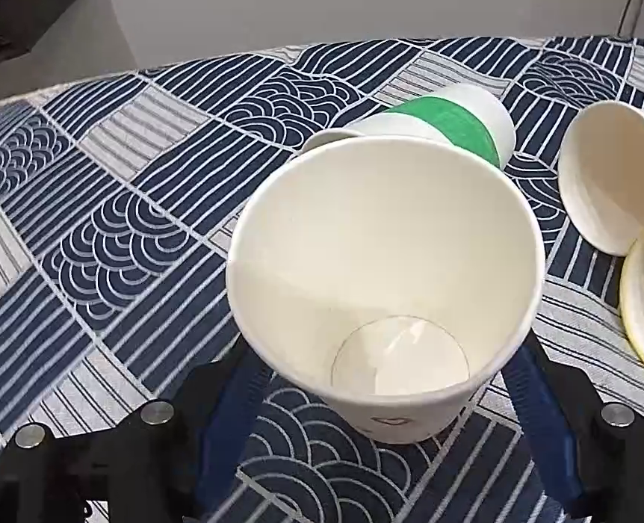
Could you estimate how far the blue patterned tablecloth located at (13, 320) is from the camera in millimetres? Roughly 204mm.
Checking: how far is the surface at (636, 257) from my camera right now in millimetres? Close to 159mm.
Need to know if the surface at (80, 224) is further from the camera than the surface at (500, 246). yep
